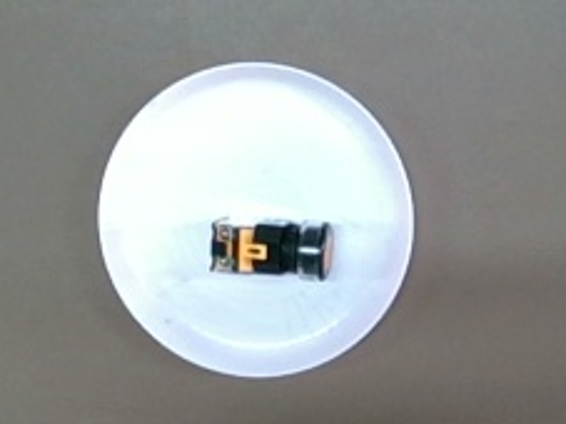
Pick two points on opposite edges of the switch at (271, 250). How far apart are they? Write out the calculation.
Real size ~ 6.9 cm
Edge pixels: (210, 249), (330, 252)
Apparent size = sqrt((330 - 210)**2 + (252 - 249)**2) = 120 px
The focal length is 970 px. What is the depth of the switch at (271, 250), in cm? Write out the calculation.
Depth = focal length * real size / apparent size = 970 * 6.9 / 120 = 55.8 cm
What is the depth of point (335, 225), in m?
0.577
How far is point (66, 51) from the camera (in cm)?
56.5
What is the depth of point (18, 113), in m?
0.575
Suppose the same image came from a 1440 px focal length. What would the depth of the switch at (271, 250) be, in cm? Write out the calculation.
Depth = focal length * real size / apparent size = 1440 * 6.9 / 120 = 82.8 cm
